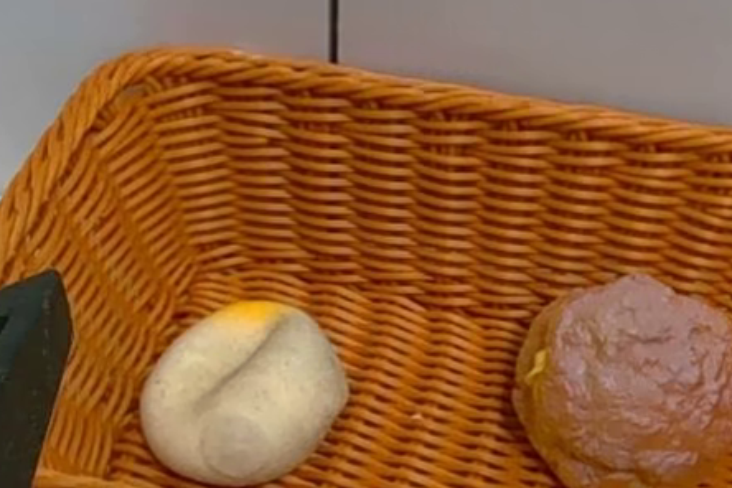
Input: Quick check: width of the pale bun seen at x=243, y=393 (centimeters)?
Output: 7
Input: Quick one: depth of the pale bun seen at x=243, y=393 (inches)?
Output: 13
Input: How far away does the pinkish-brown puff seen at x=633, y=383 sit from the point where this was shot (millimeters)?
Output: 326
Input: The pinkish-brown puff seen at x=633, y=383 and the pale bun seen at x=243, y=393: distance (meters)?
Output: 0.12
